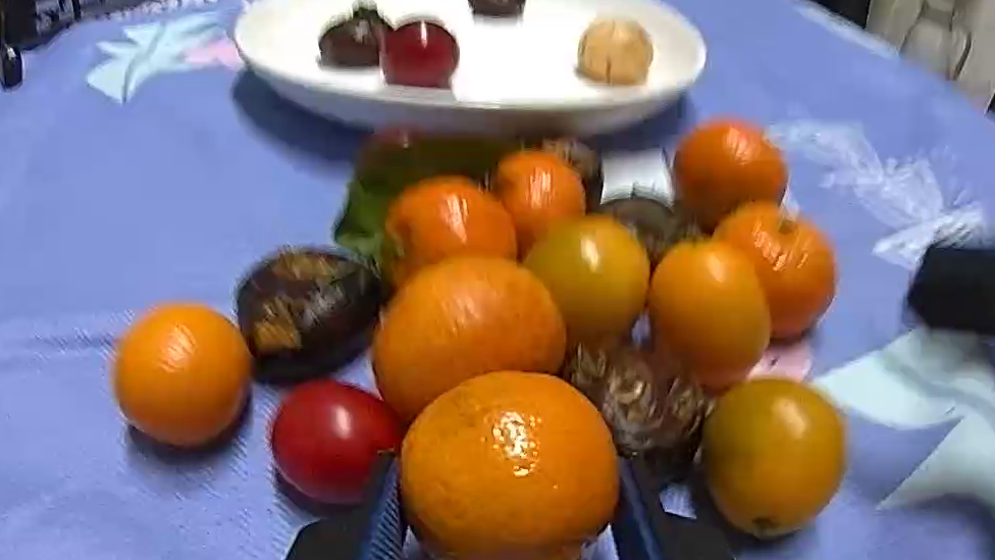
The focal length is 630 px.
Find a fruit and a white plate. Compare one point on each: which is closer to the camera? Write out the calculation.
Fruit: pixel (513, 461), depth ≈ 10.1 cm
White plate: pixel (518, 79), depth ≈ 32.0 cm
Compare the depths: 10.1 < 32.0
Answer: fruit
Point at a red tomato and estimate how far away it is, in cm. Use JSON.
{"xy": [331, 428], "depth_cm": 12.9}
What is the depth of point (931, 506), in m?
0.13
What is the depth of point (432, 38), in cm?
26.6
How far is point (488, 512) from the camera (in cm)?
9.8
